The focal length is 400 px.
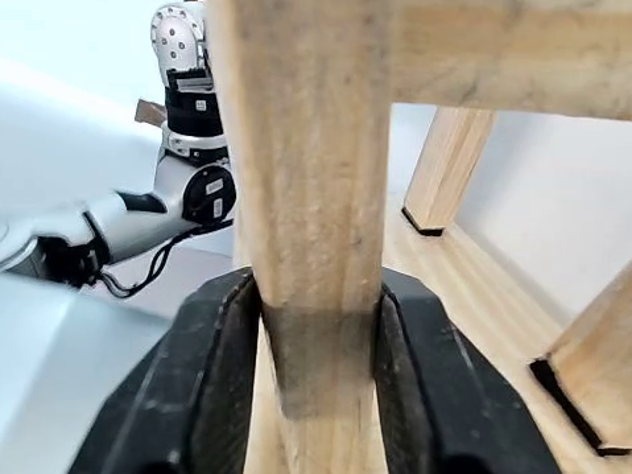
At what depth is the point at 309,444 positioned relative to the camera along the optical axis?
0.340 ft

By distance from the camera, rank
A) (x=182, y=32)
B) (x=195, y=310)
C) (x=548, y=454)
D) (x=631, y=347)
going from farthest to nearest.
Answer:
(x=182, y=32)
(x=631, y=347)
(x=195, y=310)
(x=548, y=454)

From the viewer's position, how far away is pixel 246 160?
0.065m

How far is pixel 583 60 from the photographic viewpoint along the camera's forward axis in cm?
7.0

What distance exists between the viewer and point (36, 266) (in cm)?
32.9

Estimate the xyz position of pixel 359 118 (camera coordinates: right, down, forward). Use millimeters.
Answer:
(7, -18, 63)

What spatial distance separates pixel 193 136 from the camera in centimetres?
40.5

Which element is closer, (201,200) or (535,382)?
(535,382)

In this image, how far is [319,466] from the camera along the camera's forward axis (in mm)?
108

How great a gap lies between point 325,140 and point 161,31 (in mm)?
379

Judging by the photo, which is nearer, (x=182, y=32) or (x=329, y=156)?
(x=329, y=156)

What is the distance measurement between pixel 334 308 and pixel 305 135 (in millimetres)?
34

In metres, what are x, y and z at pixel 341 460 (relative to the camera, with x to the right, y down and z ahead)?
(0.007, 0.062, 0.108)

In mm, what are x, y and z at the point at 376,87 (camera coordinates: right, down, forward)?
(9, -22, 61)

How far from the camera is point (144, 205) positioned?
39.4cm

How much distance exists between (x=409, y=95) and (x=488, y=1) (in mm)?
17

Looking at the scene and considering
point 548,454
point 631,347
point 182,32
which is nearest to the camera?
point 548,454

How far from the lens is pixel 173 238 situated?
41.8cm

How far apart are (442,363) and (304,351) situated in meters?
0.033

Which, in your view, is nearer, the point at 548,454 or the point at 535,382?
the point at 548,454

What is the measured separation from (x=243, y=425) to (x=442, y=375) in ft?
0.133

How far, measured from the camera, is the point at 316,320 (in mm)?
80

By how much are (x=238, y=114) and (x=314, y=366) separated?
5.5 cm
